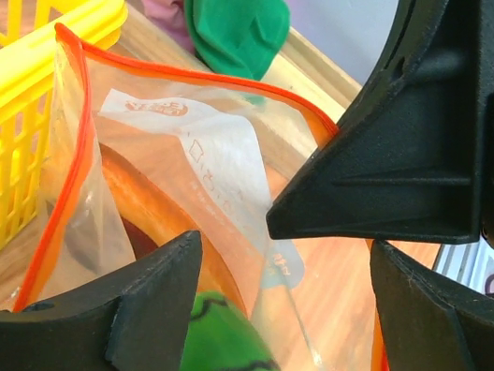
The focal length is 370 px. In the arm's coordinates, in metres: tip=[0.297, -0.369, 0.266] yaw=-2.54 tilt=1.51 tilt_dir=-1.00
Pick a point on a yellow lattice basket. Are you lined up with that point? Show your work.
Yellow lattice basket: at (23, 2)
Spot straight below the gripper: (161, 360)
Gap right in the image: about -0.152 m
Gap up in the image: about 0.142 m
Image right, in the arm's axes = (cos(yaw), sin(yaw)) = (cos(-2.54), sin(-2.54)) = (-0.824, -0.566)
Image up, in the arm's axes = (-sin(yaw), cos(yaw)) = (0.566, -0.824)
Move = gap right * image right + gap up * image up = -0.152 * (-0.824, -0.566) + 0.142 * (0.566, -0.824) = (0.206, -0.031) m
Goal = tip + move = (0.297, -0.369) + (0.206, -0.031) = (0.503, -0.400) m
Distance to move = sqrt(0.206^2 + (-0.031)^2) = 0.208 m
Lined up (within 0.02 m)? 0.208 >= 0.02, so no
